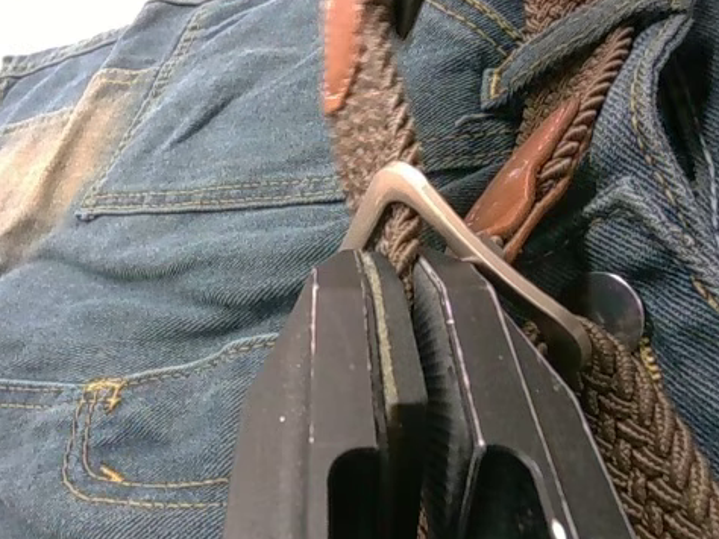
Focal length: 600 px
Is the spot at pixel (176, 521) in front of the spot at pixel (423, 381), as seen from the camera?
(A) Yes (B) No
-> (B) No
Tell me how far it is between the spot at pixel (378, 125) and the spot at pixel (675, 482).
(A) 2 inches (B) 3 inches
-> (B) 3 inches
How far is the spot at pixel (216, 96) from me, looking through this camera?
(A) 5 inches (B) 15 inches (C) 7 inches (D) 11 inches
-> (D) 11 inches
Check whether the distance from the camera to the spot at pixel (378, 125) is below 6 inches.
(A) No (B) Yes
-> (B) Yes
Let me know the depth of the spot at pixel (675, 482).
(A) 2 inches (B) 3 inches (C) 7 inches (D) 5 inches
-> (B) 3 inches
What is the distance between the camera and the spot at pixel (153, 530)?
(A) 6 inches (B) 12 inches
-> (A) 6 inches
